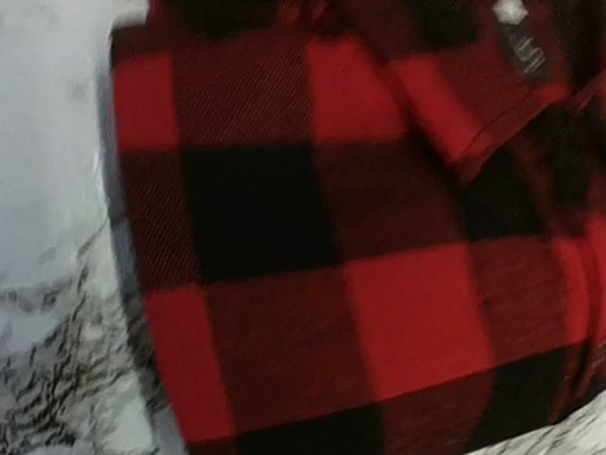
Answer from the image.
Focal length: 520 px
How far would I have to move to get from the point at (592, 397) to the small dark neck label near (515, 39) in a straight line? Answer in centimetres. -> 14.2
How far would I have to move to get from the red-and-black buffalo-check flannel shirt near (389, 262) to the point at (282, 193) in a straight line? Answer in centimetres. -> 3.4
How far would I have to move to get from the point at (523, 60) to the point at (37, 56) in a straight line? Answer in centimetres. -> 16.7
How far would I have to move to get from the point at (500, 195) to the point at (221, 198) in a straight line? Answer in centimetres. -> 8.7
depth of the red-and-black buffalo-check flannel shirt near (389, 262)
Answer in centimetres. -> 14.0
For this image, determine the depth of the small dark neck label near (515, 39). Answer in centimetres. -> 17.5
